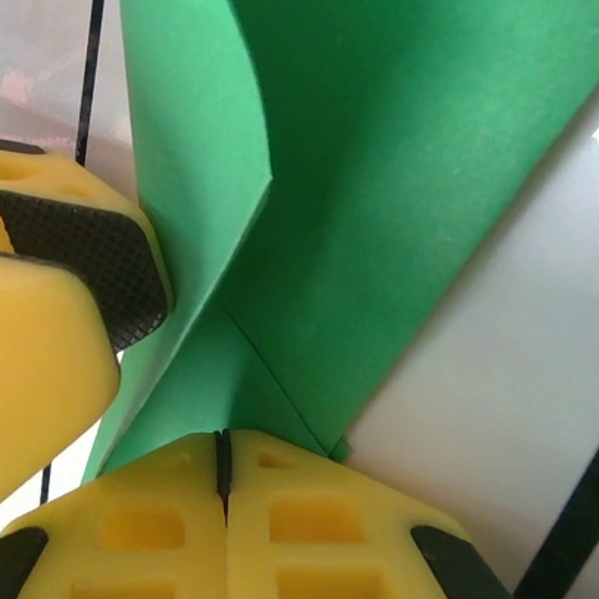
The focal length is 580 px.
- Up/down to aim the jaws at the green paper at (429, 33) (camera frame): up
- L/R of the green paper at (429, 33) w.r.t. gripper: right
